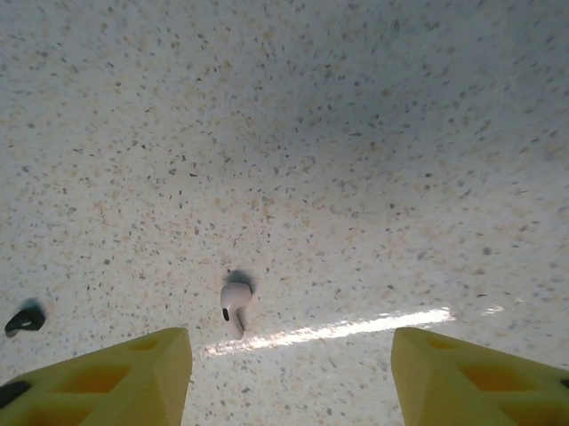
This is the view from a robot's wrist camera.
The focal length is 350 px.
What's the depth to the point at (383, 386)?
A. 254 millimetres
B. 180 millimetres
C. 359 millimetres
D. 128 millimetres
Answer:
B
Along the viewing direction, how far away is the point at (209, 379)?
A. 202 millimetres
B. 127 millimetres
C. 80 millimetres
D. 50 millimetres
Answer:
A
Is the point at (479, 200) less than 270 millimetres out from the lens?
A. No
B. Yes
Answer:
B
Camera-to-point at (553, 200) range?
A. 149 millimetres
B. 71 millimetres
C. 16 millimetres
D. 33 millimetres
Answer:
A
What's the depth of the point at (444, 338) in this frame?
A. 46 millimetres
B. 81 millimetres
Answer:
B
